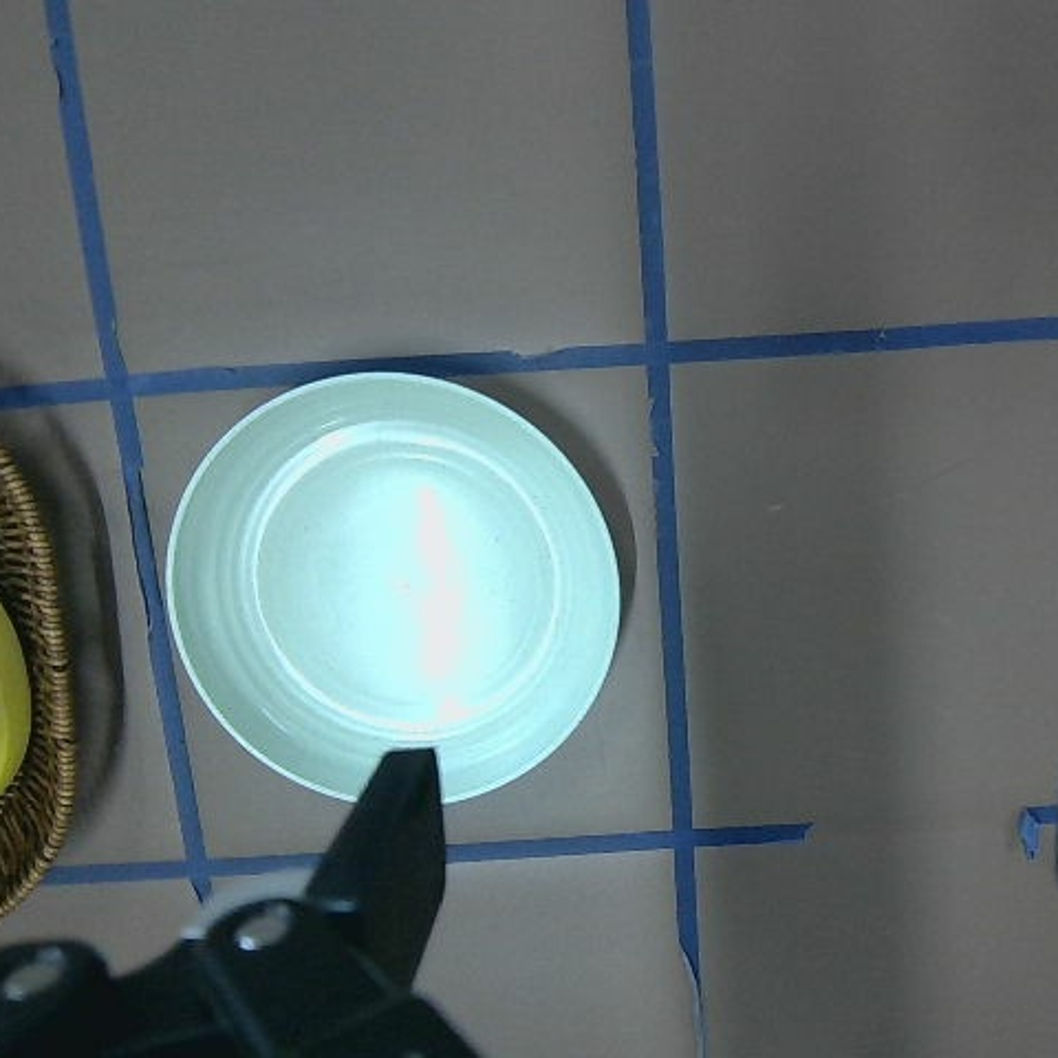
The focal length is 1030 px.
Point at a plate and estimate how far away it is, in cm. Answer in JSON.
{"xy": [395, 567], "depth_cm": 46.7}
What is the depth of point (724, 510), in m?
0.471
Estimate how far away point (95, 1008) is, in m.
0.093
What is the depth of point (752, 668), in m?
0.488
